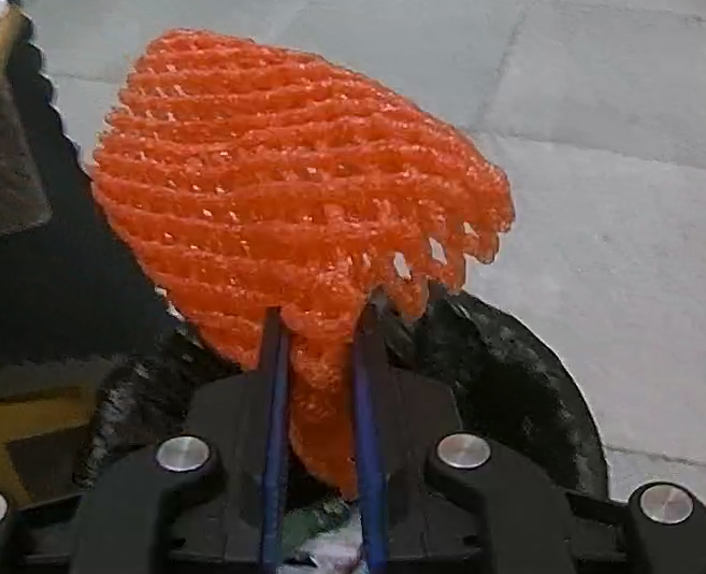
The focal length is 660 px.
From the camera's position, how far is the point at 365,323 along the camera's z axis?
11.1cm

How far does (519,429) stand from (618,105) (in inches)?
31.96

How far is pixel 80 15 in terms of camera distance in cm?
160.5

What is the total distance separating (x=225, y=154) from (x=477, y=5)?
4.436ft

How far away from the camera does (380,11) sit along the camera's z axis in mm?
1359

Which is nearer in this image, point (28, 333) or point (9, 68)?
point (9, 68)

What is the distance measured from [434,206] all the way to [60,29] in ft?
5.876

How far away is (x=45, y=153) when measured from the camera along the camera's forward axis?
605mm

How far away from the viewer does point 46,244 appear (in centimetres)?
68.7

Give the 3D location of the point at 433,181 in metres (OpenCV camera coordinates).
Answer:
(0.014, -0.019, 0.116)

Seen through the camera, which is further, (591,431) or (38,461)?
(38,461)

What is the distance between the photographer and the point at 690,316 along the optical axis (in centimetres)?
77.3

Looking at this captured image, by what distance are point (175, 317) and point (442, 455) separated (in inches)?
30.25

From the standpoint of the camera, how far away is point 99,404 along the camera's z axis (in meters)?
0.446

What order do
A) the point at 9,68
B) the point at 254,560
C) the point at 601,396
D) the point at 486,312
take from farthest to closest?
the point at 601,396 > the point at 9,68 > the point at 486,312 > the point at 254,560

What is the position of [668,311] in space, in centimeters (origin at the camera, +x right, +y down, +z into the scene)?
(40.5, 4.6, 78.4)

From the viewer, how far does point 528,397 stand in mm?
428

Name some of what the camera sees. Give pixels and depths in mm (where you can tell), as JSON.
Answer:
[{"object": "black bag", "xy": [523, 392], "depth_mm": 431}, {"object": "orange foam fruit net", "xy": [298, 188]}]
